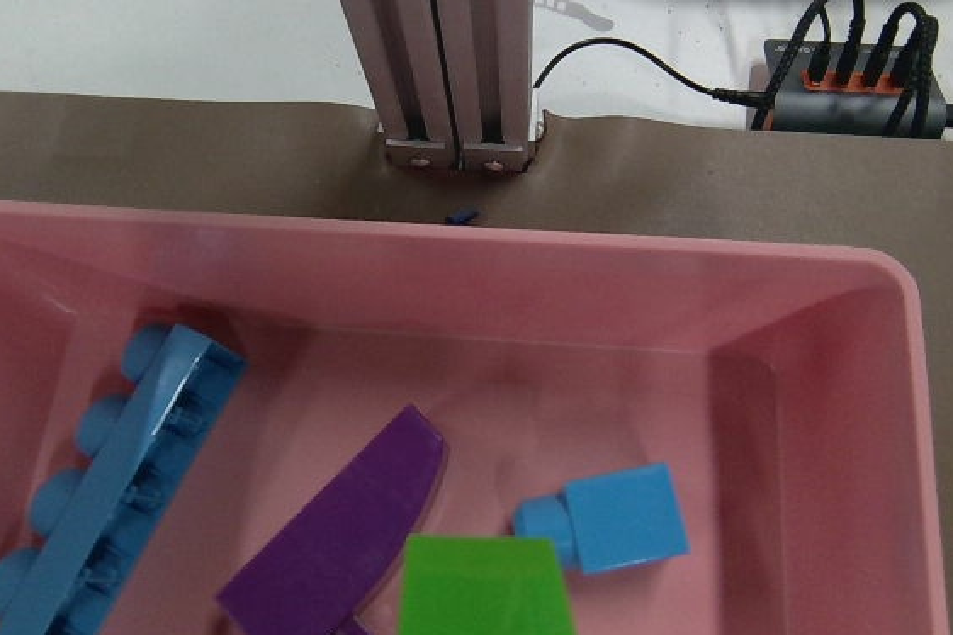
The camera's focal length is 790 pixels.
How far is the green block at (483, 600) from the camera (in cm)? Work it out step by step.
Real size ≈ 3.0 cm
Edges: (400, 600), (568, 600)
Size in pixels = 568 - 400 = 168 px
Distance from the camera = focal length * real size / size in pixels = 790 * 3.0 / 168 = 14.1 cm
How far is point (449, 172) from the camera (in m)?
0.358
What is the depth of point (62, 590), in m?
0.278
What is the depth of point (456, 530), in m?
0.306
